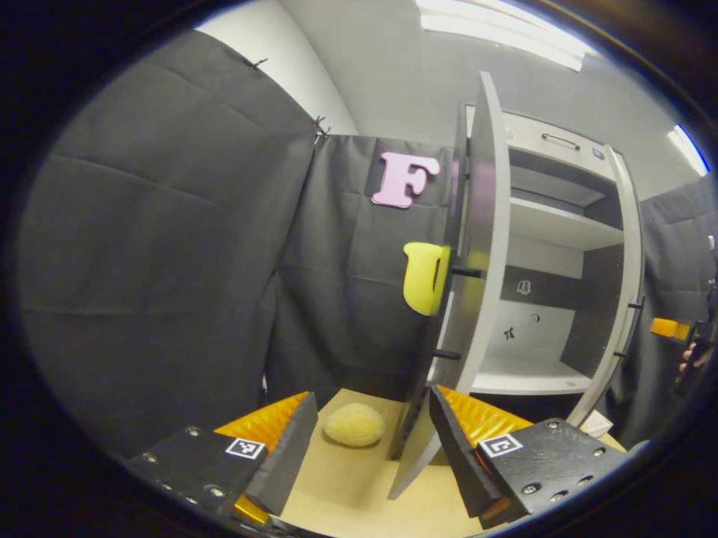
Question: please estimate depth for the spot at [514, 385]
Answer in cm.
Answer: 39.9 centimeters

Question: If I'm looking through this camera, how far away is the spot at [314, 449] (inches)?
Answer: 22.2 inches

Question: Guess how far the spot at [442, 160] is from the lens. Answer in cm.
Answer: 107.0 centimeters

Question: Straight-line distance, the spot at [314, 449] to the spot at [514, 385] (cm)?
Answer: 65.3 centimeters

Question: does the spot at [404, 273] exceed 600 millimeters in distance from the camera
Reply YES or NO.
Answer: YES

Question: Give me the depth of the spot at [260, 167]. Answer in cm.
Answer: 82.4 centimeters

